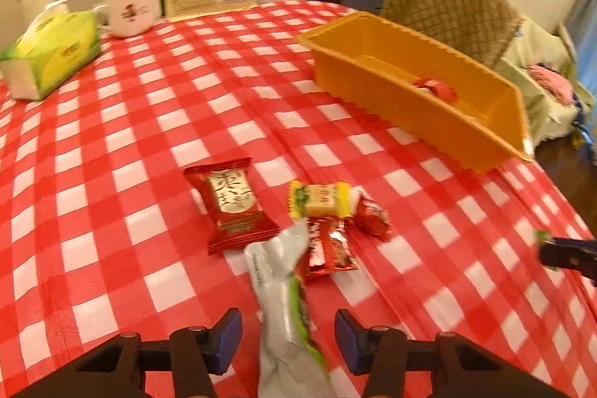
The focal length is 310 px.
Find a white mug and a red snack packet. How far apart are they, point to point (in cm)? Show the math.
White mug: at (130, 6), depth ≈ 33.8 cm
Red snack packet: at (371, 219), depth ≈ 21.8 cm
Gap across the image ≈ 47.0 cm
Depth gap = 33.8 - 21.8 = 12.0 cm
Distance = √(gap across the image² + depth gap²) = √(47.0² + 12.0²) = 48.5 cm
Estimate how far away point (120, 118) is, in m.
0.272
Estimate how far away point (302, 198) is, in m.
0.229
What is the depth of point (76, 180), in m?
0.224
